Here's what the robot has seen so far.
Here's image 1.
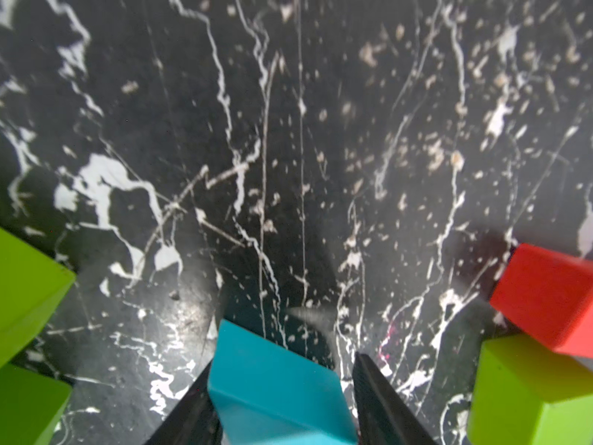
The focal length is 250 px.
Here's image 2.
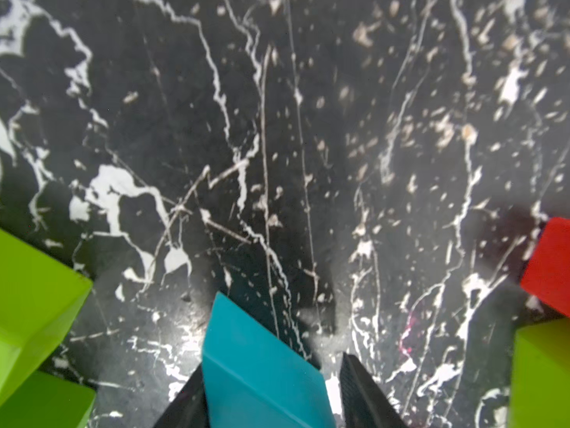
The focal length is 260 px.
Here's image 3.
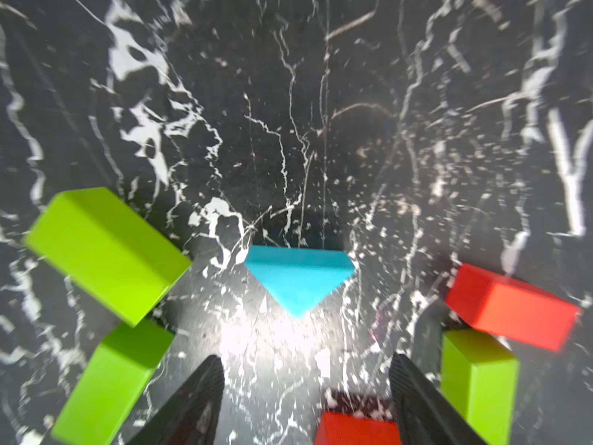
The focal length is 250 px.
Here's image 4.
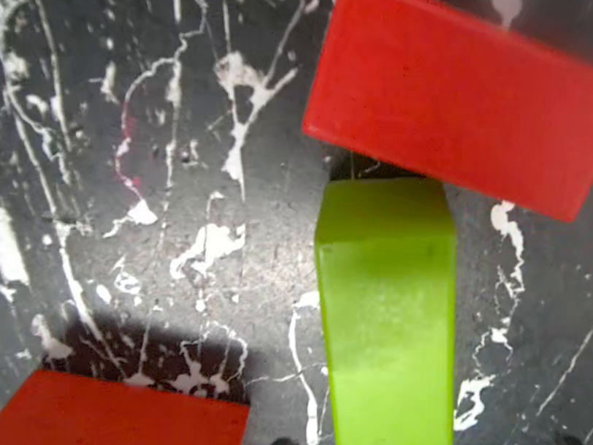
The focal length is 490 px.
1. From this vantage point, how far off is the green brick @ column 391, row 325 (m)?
0.107 m
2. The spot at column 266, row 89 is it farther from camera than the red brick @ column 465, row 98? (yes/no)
yes
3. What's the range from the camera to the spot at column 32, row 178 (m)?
0.141 m
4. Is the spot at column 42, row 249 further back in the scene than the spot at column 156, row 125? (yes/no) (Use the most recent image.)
yes
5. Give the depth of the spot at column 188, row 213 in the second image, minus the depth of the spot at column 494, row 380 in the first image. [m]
-0.021 m
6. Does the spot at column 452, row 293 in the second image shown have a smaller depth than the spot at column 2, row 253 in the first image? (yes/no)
no
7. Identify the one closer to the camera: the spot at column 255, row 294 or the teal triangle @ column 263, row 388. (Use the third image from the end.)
the teal triangle @ column 263, row 388
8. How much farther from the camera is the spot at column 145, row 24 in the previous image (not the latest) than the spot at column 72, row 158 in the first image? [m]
0.054 m
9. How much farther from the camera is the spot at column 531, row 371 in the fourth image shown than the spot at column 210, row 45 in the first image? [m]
0.073 m
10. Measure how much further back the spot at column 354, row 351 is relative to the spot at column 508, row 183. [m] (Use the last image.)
0.021 m
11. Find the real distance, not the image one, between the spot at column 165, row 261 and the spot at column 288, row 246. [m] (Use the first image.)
0.044 m
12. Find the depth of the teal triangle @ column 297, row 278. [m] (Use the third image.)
0.120 m
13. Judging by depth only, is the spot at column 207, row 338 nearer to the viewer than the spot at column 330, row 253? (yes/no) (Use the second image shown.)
yes
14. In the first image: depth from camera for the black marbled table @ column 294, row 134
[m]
0.082 m
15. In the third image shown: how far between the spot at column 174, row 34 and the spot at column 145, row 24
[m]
0.015 m
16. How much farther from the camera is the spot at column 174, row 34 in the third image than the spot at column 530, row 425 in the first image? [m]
0.032 m
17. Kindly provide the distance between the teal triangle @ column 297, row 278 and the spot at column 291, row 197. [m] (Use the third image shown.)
0.047 m
